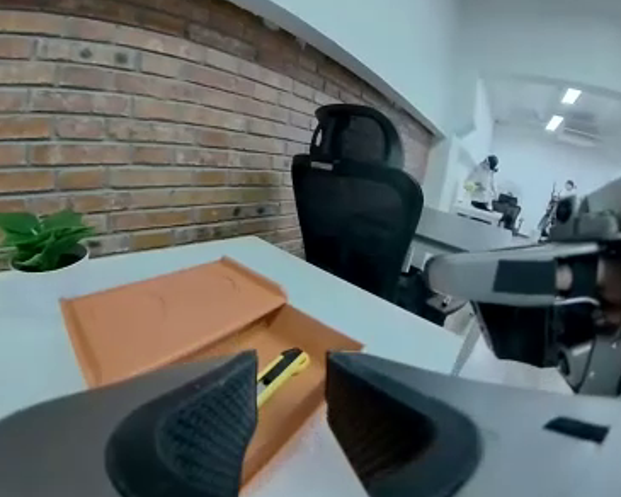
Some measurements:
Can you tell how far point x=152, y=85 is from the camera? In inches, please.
20.3
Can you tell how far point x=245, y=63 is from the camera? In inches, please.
27.0
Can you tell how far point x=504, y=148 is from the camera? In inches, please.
191.5
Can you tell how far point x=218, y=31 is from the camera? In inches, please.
22.7
